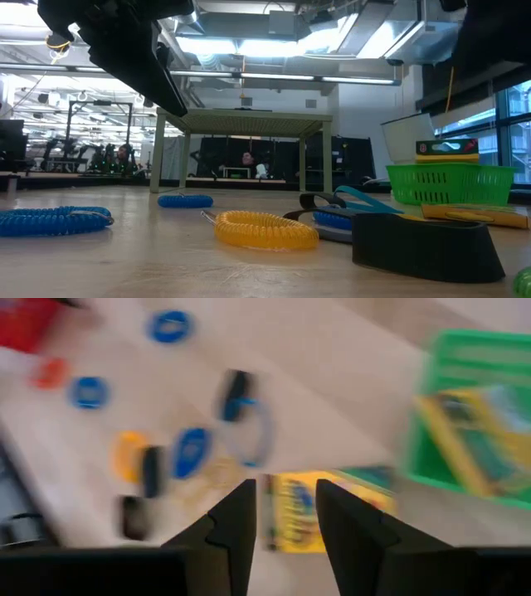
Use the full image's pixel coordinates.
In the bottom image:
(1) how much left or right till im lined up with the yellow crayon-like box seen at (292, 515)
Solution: 15 mm to the right
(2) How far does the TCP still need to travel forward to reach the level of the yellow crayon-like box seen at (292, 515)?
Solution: About 112 mm
